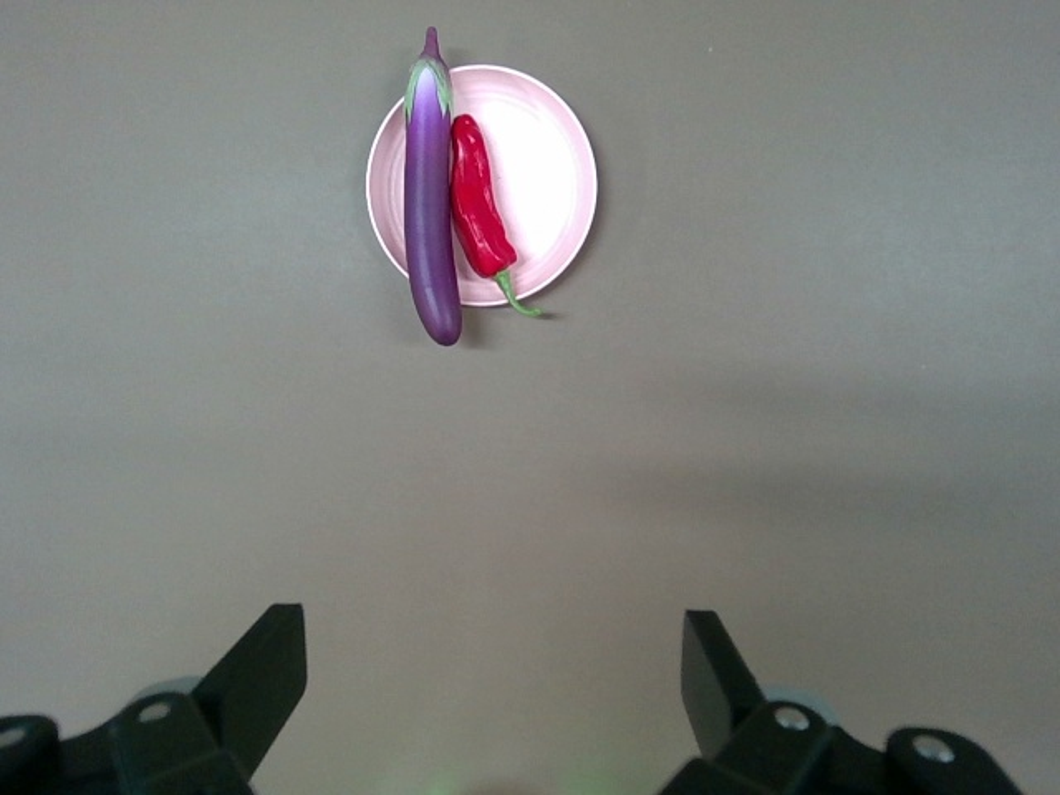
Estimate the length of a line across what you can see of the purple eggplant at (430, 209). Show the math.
Physical size ~ 22.8 cm
Edges: (423, 50), (436, 342)
Size in pixels = sqrt((436 - 423)**2 + (342 - 50)**2) = 292 px
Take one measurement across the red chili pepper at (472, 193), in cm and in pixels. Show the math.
Physical size ~ 14.5 cm
Edges: (452, 133), (508, 301)
Size in pixels = sqrt((508 - 452)**2 + (301 - 133)**2) = 177 px
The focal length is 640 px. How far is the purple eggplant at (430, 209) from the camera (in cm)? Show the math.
Distance from the camera = focal length * physical size / size in pixels = 640 * 22.8 / 292 = 50.0 cm
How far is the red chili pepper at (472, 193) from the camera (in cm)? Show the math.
Distance from the camera = focal length * physical size / size in pixels = 640 * 14.5 / 177 = 52.4 cm
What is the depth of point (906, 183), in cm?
54.8
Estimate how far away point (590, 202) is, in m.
0.544
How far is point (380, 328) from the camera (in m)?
0.597
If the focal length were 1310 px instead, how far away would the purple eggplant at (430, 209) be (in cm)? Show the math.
Distance from the camera = focal length * physical size / size in pixels = 1310 * 22.8 / 292 = 102.3 cm
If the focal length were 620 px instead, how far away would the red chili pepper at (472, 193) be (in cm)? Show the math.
Distance from the camera = focal length * physical size / size in pixels = 620 * 14.5 / 177 = 50.8 cm
